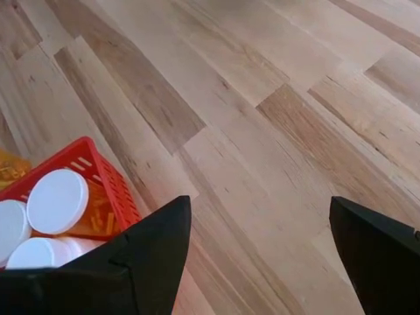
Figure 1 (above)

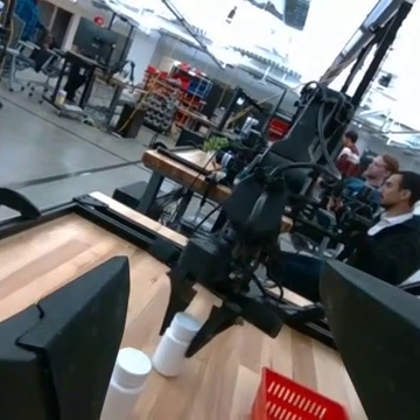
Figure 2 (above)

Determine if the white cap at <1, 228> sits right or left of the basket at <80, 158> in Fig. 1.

left

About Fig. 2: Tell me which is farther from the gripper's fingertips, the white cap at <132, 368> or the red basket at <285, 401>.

the red basket

